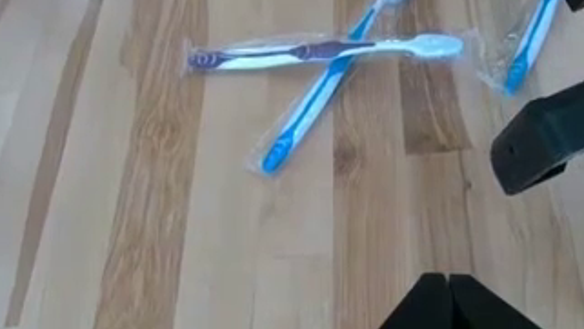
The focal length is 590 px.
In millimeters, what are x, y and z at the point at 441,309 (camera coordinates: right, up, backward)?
(22, -21, -84)

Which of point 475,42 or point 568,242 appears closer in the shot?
point 568,242

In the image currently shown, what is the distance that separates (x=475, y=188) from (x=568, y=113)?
165 mm

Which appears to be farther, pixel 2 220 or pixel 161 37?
pixel 161 37

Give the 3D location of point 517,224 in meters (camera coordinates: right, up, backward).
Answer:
(0.124, -0.033, -0.308)

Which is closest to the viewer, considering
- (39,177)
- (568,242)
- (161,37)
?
(568,242)

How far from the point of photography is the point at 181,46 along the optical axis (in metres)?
0.44

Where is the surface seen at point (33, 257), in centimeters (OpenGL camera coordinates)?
(-14.9, -5.5, -37.2)

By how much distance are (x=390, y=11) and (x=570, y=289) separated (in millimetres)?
224

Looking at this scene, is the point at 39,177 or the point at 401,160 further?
the point at 39,177

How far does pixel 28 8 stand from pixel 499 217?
0.39 meters

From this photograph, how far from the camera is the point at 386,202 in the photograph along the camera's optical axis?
33.5 centimetres

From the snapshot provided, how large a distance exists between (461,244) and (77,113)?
271mm

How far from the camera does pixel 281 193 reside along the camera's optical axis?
1.164 feet

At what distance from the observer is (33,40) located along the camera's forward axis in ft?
1.55

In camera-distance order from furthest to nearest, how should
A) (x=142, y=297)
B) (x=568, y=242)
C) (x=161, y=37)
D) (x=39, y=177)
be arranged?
(x=161, y=37) → (x=39, y=177) → (x=142, y=297) → (x=568, y=242)

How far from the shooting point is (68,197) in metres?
0.39

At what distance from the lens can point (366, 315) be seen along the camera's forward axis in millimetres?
303

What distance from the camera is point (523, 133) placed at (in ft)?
0.58

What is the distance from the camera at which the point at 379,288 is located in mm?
309

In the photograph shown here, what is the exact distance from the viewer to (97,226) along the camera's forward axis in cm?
37.3

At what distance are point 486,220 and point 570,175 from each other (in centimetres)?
5.6

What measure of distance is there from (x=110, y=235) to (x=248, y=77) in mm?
133
